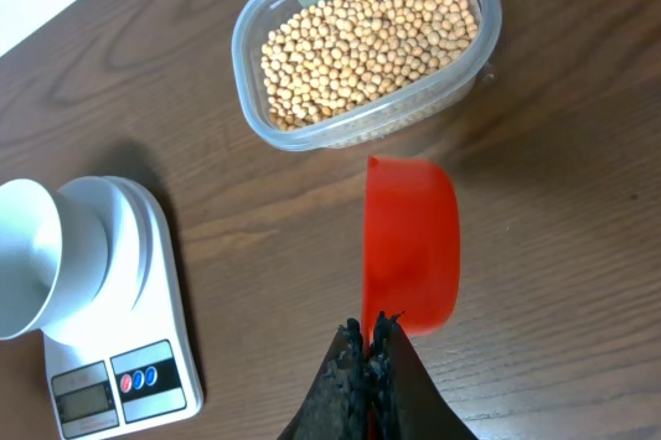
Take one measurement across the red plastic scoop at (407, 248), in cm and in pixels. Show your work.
Physical size ≈ 2.8 cm
Edge pixels: (365, 248), (459, 250)
Size in pixels = √((459 − 365)² + (250 − 248)²) = 94 px
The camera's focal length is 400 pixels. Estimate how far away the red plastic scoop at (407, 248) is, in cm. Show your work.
Distance from the camera = focal length × physical size / size in pixels = 400 × 2.8 / 94 = 11.9 cm
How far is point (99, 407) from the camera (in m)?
0.333
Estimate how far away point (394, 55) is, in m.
0.241
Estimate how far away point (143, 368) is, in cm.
31.8
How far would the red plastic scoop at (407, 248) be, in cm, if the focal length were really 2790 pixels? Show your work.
Distance from the camera = focal length × physical size / size in pixels = 2790 × 2.8 / 94 = 83.1 cm
